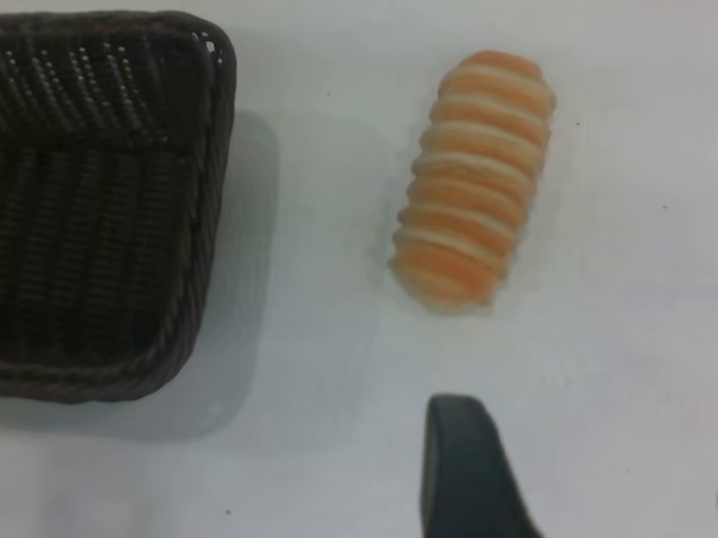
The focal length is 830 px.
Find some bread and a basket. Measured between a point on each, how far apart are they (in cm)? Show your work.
Bread: pixel (473, 198), depth ≈ 40.9 cm
Basket: pixel (212, 172), depth ≈ 38.1 cm
Difference across the image ≈ 12.6 cm
Depth difference = 40.9 - 38.1 = 2.8 cm
Total distance = sqrt(difference across the image^2 + depth difference^2) = sqrt(12.6^2 + 2.8^2) = 12.9 cm
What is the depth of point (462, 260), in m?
0.399
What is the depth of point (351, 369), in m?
0.431
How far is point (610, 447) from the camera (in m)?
0.393
